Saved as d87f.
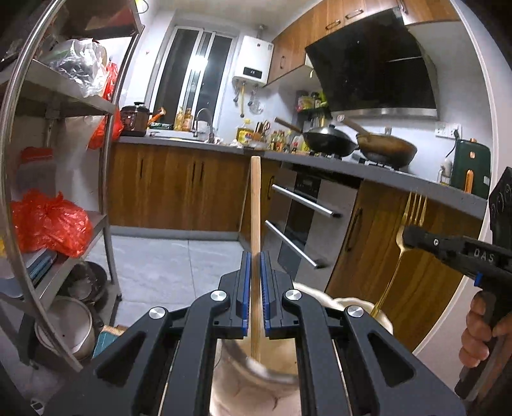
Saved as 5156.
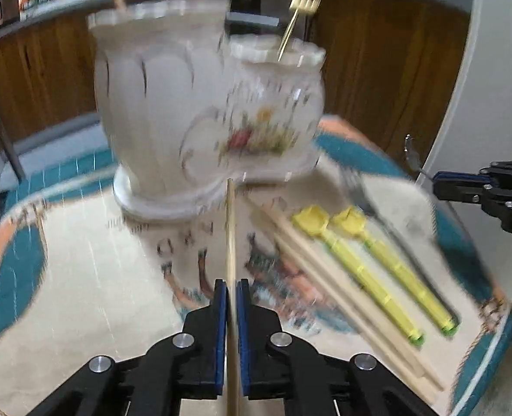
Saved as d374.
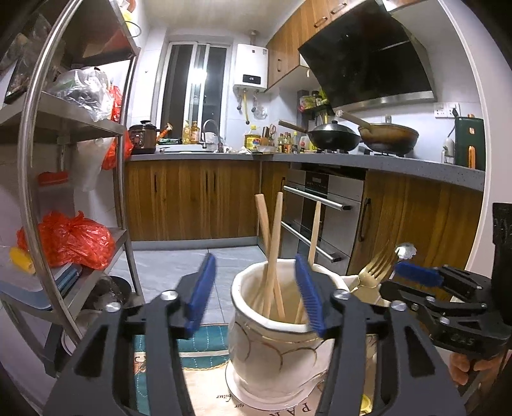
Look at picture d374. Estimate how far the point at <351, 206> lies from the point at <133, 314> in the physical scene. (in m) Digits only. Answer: 0.72
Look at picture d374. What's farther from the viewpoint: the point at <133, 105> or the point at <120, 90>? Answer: point at <133, 105>
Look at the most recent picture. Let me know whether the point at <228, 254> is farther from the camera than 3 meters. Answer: No.
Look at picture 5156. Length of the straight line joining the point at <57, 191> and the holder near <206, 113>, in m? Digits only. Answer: 0.17
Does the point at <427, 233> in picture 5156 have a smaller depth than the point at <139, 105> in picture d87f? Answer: Yes.
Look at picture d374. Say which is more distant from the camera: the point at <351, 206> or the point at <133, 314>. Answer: point at <351, 206>
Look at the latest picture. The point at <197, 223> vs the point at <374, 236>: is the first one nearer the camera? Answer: No.
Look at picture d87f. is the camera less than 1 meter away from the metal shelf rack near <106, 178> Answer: Yes.
